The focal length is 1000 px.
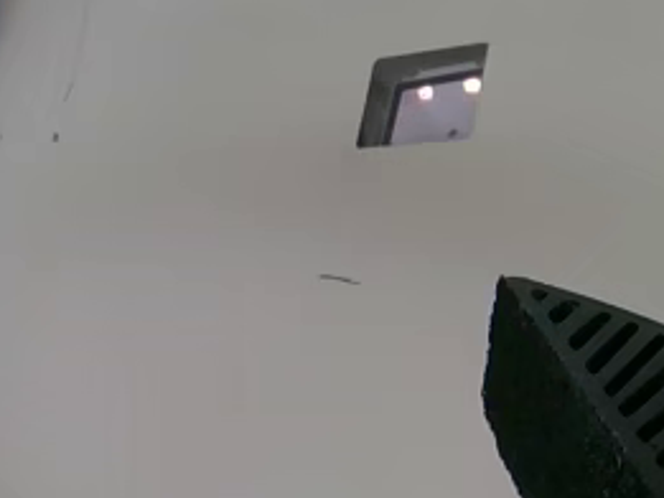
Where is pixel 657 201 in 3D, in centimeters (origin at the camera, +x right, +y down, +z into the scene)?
(12.7, -1.8, 41.1)

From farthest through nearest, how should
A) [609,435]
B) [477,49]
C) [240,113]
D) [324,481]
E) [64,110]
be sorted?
[64,110] → [240,113] → [477,49] → [324,481] → [609,435]

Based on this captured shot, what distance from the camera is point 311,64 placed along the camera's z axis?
0.544 meters

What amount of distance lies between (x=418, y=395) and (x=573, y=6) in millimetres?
189

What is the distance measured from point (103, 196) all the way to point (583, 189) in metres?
0.288

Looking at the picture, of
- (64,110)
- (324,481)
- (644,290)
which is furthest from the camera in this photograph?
(64,110)

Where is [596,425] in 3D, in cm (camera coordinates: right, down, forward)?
(2.5, 1.7, 9.7)

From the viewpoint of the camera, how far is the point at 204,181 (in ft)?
1.805

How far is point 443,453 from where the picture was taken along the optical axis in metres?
0.413

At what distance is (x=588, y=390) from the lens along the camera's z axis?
100mm

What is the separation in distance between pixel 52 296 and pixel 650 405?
52.2 centimetres

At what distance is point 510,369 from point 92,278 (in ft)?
1.557

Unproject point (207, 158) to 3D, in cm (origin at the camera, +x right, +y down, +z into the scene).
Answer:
(-7.0, -5.0, 55.6)

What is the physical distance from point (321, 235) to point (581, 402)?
0.394 metres

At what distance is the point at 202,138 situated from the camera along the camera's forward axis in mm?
566

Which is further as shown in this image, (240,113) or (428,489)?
(240,113)

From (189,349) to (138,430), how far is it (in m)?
0.049

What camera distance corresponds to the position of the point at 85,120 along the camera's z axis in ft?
2.069

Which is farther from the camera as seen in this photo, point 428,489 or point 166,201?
point 166,201

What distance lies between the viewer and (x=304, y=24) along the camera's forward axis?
0.559 meters

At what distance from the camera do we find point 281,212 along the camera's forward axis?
0.512 metres

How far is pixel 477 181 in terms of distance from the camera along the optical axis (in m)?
0.459
